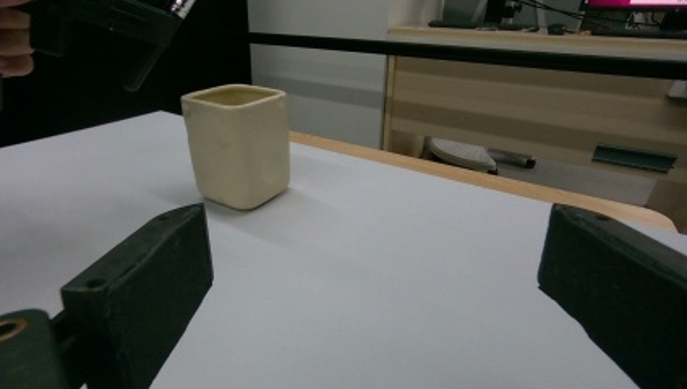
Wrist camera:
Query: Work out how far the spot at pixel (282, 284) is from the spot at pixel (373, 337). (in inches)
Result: 3.1 inches
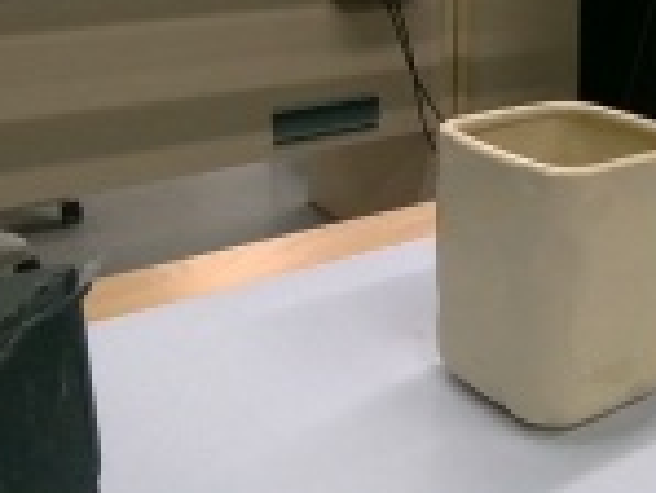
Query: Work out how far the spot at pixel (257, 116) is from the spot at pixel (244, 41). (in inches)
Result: 5.3 inches
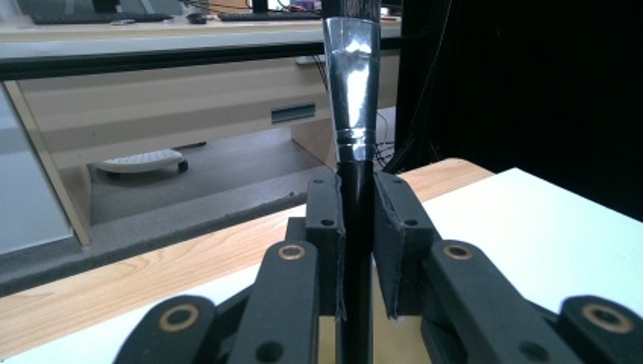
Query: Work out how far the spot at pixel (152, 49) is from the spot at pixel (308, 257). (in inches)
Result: 45.7 inches
